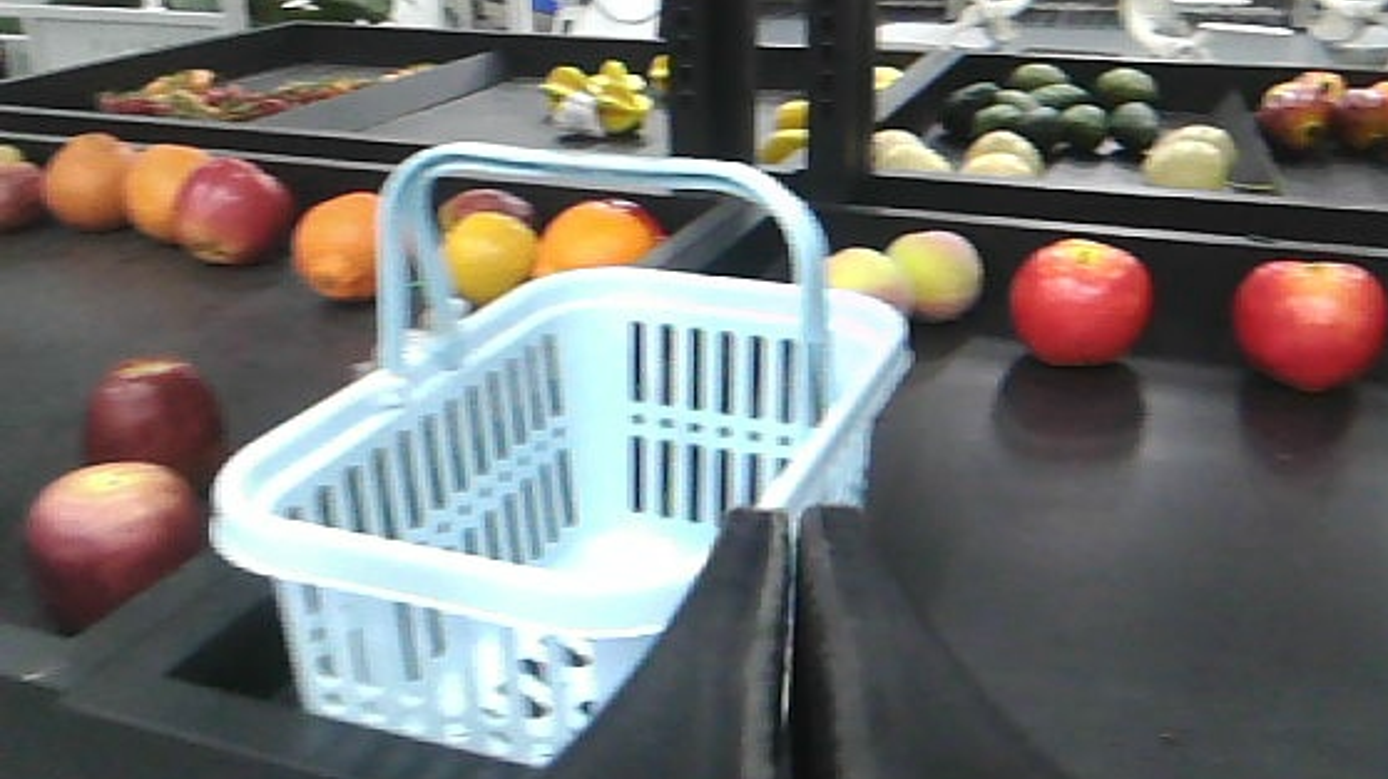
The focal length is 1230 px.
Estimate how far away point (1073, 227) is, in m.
1.00
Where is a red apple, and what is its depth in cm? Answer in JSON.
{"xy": [235, 205], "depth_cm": 110.9}
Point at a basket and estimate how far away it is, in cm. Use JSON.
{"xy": [478, 528], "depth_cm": 57.2}
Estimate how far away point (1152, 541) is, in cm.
67.5
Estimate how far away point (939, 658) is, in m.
0.09
